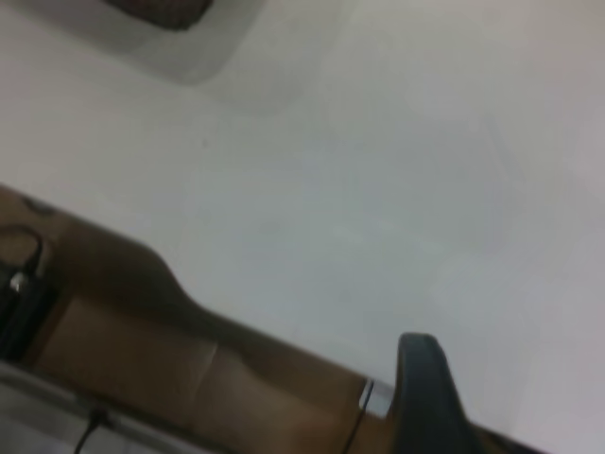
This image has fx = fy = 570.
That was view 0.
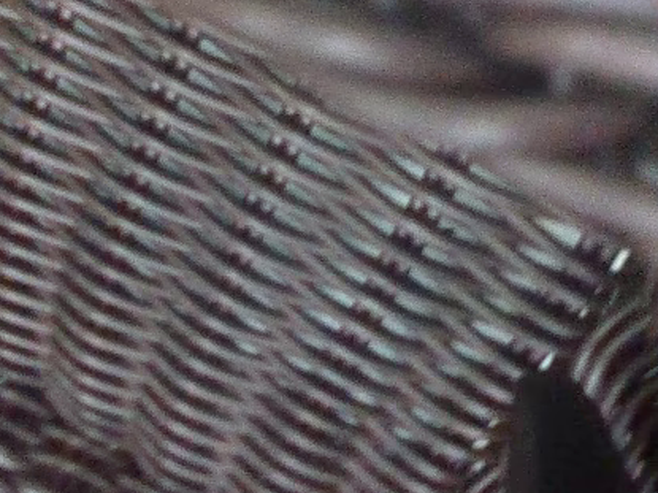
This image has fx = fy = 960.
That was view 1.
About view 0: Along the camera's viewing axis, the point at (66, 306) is 48.5in out.
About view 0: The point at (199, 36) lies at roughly 17.6in from the camera.
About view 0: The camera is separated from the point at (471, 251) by 16.4in.
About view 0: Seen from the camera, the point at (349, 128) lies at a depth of 17.2in.
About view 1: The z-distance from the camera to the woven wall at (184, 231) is 7.4in.
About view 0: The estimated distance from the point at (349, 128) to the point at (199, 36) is 5.4in.
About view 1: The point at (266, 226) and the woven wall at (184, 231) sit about 0.7in from each other.
